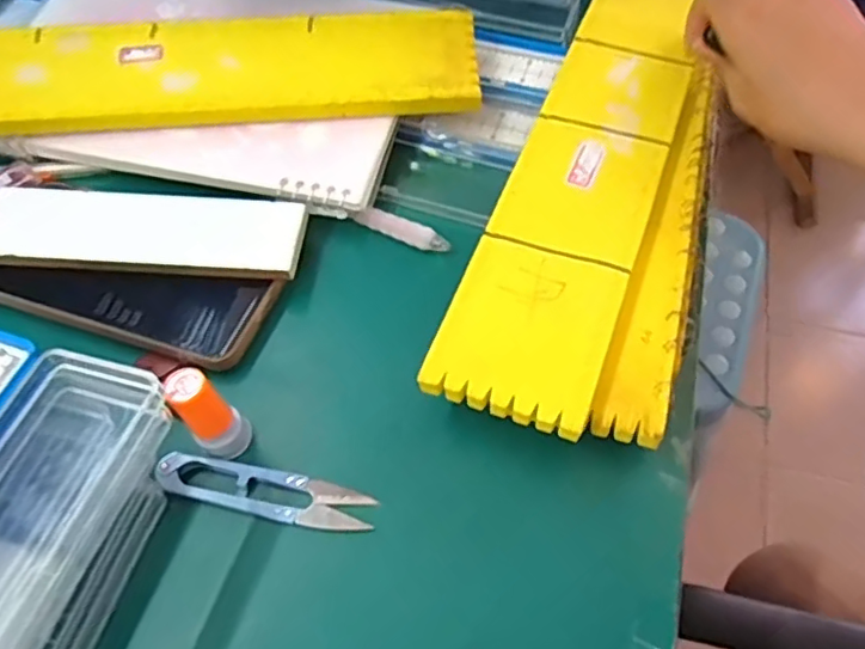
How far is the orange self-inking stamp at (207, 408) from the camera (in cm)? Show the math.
Edges: (168, 374), (242, 455)
Actual size ~ 5.0 cm
Size in pixels = sqrt((242 - 168)**2 + (455 - 374)**2) = 110 px
Focal length ~ 670 px
Depth = focal length * actual size / size in pixels = 670 * 5.0 / 110 = 30.5 cm
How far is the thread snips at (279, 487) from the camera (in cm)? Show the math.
Edges: (157, 463), (377, 507)
Actual size ~ 10.5 cm
Size in pixels = sqrt((377 - 157)**2 + (507 - 463)**2) = 224 px
Depth = focal length * actual size / size in pixels = 670 * 10.5 / 224 = 31.4 cm
